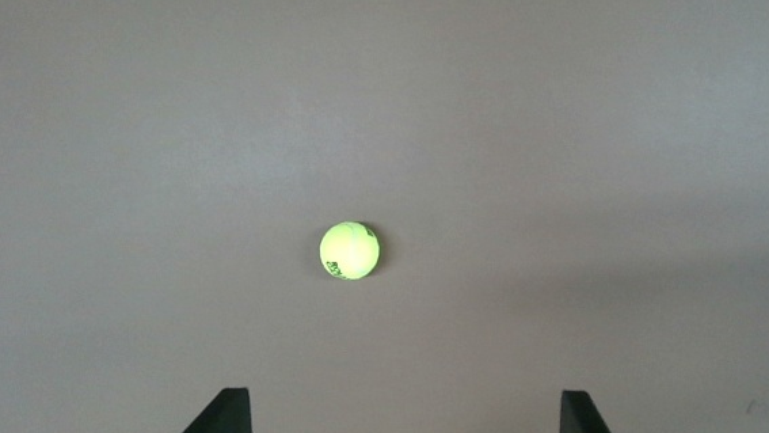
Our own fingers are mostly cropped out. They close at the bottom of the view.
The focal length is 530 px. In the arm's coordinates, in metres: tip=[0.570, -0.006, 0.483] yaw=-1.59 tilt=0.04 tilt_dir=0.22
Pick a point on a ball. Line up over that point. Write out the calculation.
Ball: pixel (350, 246)
Going straight down, the gripper lands at: (434, 253)
Error right in the image ≈ -0.094 m
Error up in the image ≈ 0.016 m
Image right, in the arm's axes = (cos(yaw), sin(yaw)) = (cos(-1.59), sin(-1.59)) = (-0.019, -1.000)
Image up, in the arm's axes = (-sin(yaw), cos(yaw)) = (1.000, -0.019)
Move = error right × image right + error up × image up = -0.094 × (-0.019, -1.000) + 0.016 × (1.000, -0.019) = (0.018, 0.094) m
Goal = tip + move = (0.570, -0.006) + (0.018, 0.094) = (0.588, 0.088) m
Distance to move = √(0.018² + 0.094²) = 0.096 m
Lined up to begin with (within 0.02 m)? 0.096 ≥ 0.02, so no
